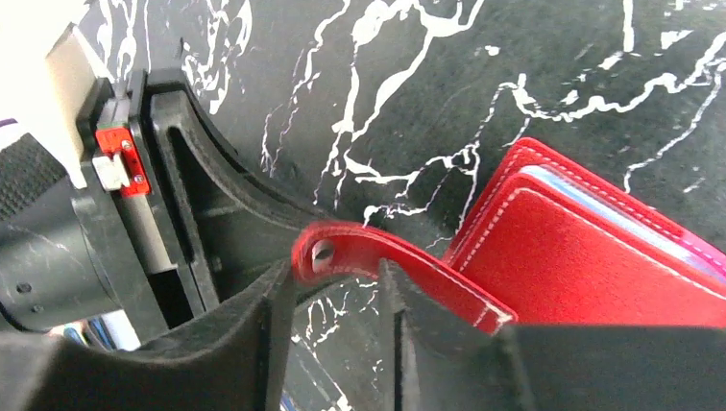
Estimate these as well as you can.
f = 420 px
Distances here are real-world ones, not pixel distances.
* **line length the spot at (x=344, y=6) to the spot at (x=518, y=275):** 0.14 meters
* **farther from camera (the spot at (x=12, y=5) vs the spot at (x=437, y=120)):** The spot at (x=437, y=120)
* **more remote of the spot at (x=475, y=81) and the spot at (x=595, y=204):** The spot at (x=475, y=81)
* **the spot at (x=452, y=297) observed depth:** 0.14 meters
* **the spot at (x=518, y=275) camera range:** 0.14 meters
* **distance from camera to the spot at (x=344, y=6):** 0.19 meters
